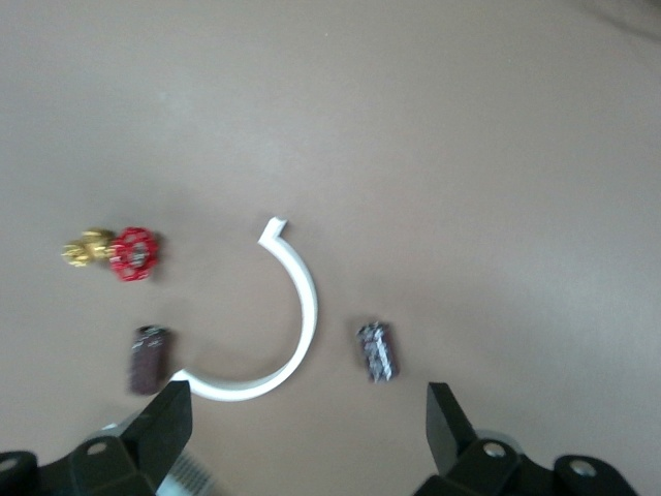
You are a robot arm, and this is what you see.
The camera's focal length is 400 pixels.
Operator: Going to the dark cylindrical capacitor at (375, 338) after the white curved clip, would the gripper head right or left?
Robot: right
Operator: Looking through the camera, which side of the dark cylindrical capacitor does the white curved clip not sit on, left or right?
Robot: right
